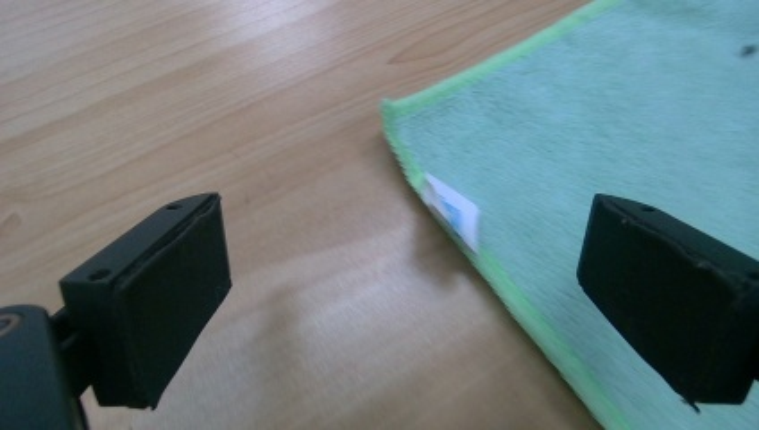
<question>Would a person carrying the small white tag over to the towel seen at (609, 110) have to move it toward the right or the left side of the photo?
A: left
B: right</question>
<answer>B: right</answer>
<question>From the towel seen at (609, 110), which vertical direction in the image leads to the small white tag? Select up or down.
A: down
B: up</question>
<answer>A: down</answer>
